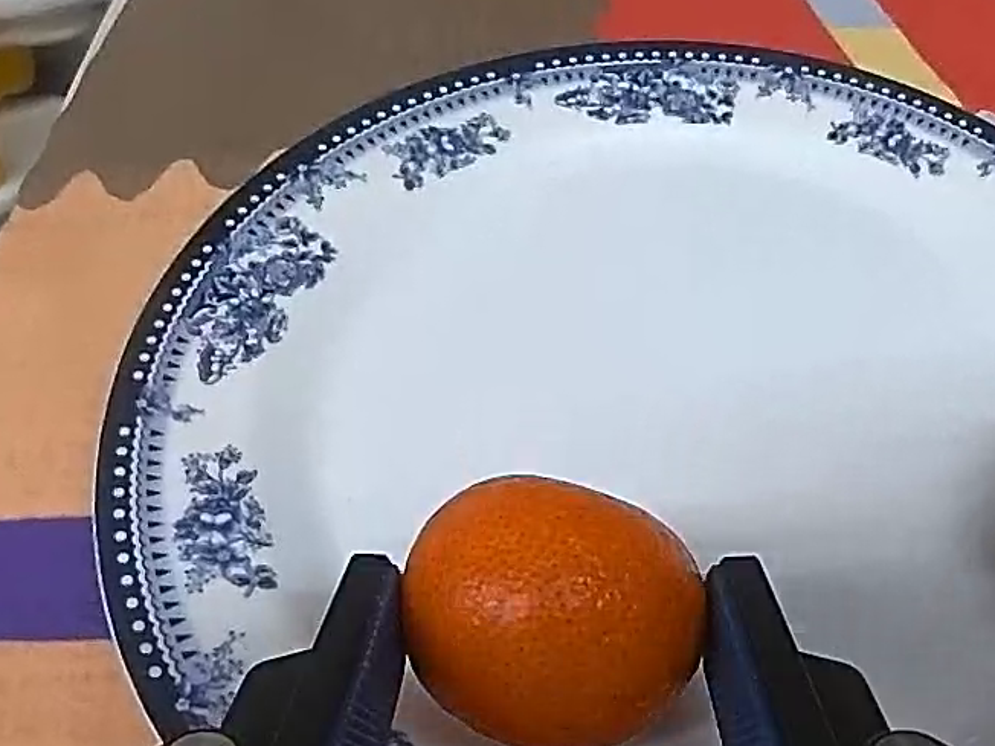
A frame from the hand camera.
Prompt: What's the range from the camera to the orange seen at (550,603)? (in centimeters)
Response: 10.3 cm

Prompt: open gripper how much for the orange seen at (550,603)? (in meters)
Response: 0.038 m

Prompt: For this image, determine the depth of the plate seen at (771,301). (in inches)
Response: 7.3 in

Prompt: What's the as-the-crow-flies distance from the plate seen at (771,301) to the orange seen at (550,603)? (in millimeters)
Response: 102 mm

